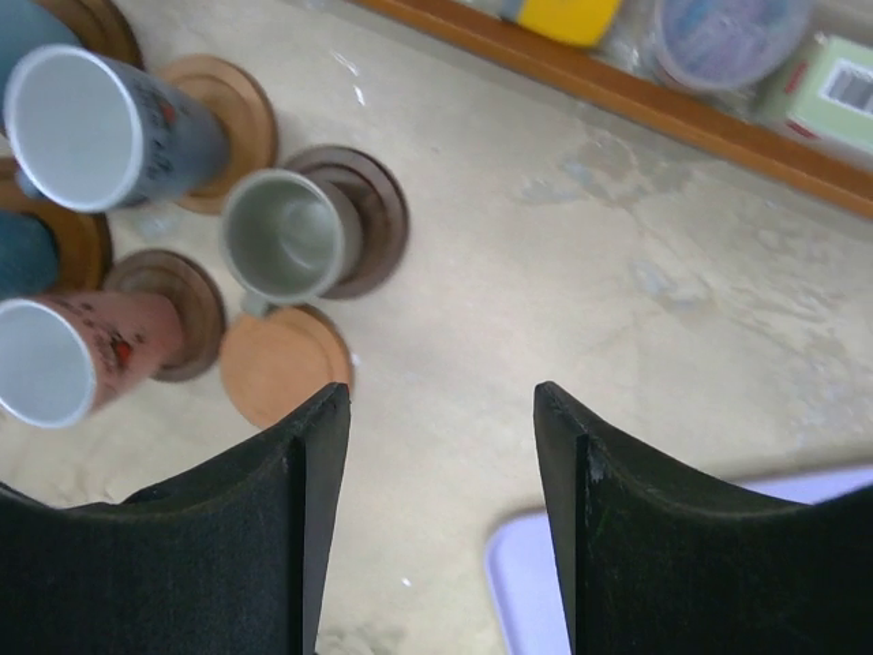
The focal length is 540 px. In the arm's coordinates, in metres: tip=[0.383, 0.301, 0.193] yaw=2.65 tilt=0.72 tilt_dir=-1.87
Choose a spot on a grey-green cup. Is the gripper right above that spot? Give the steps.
Grey-green cup: at (281, 235)
Spot straight below the gripper: (493, 306)
Offset right in the picture ≈ -0.127 m
Offset up in the picture ≈ 0.042 m
Picture right, in the arm's axes = (cos(yaw), sin(yaw)) = (cos(2.65), sin(2.65)) = (-0.882, 0.472)
Picture up, in the arm's axes = (-sin(yaw), cos(yaw)) = (-0.472, -0.882)
Move = offset right × picture right + offset up × picture up = -0.127 × (-0.882, 0.472) + 0.042 × (-0.472, -0.882) = (0.092, -0.097) m
Target = tip + move = (0.383, 0.301) + (0.092, -0.097) = (0.475, 0.204) m
Distance to move = √(0.092² + (-0.097)²) = 0.134 m
Lined up (within 0.02 m)? 0.134 ≥ 0.02, so no
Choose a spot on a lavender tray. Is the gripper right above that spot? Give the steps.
Lavender tray: at (524, 601)
Spot straight below the gripper: (493, 306)
Offset right in the picture ≈ 0.023 m
Offset up in the picture ≈ -0.202 m
Picture right, in the arm's axes = (cos(yaw), sin(yaw)) = (cos(2.65), sin(2.65)) = (-0.882, 0.472)
Picture up, in the arm's axes = (-sin(yaw), cos(yaw)) = (-0.472, -0.882)
Move = offset right × picture right + offset up × picture up = 0.023 × (-0.882, 0.472) + (-0.202) × (-0.472, -0.882) = (0.075, 0.189) m
Target = tip + move = (0.383, 0.301) + (0.075, 0.189) = (0.458, 0.490) m
Distance to move = √(0.075² + 0.189²) = 0.203 m
Lined up (within 0.02 m)? 0.203 ≥ 0.02, so no
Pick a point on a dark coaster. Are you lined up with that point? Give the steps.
Dark coaster: at (368, 198)
Spot straight below the gripper: (493, 306)
Offset right in the picture ≈ -0.072 m
Offset up in the picture ≈ 0.062 m
Picture right, in the arm's axes = (cos(yaw), sin(yaw)) = (cos(2.65), sin(2.65)) = (-0.882, 0.472)
Picture up, in the arm's axes = (-sin(yaw), cos(yaw)) = (-0.472, -0.882)
Move = offset right × picture right + offset up × picture up = -0.072 × (-0.882, 0.472) + 0.062 × (-0.472, -0.882) = (0.034, -0.089) m
Target = tip + move = (0.383, 0.301) + (0.034, -0.089) = (0.417, 0.212) m
Distance to move = √(0.034² + (-0.089)²) = 0.095 m
Lined up (within 0.02 m)? 0.095 ≥ 0.02, so no
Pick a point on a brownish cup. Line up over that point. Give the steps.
Brownish cup: at (55, 356)
Spot straight below the gripper: (493, 306)
Offset right in the picture ≈ -0.245 m
Offset up in the picture ≈ -0.025 m
Picture right, in the arm's axes = (cos(yaw), sin(yaw)) = (cos(2.65), sin(2.65)) = (-0.882, 0.472)
Picture up, in the arm's axes = (-sin(yaw), cos(yaw)) = (-0.472, -0.882)
Move = offset right × picture right + offset up × picture up = -0.245 × (-0.882, 0.472) + (-0.025) × (-0.472, -0.882) = (0.228, -0.094) m
Target = tip + move = (0.383, 0.301) + (0.228, -0.094) = (0.611, 0.207) m
Distance to move = √(0.228² + (-0.094)²) = 0.247 m
Lined up already (within 0.02 m)? 0.247 ≥ 0.02, so no
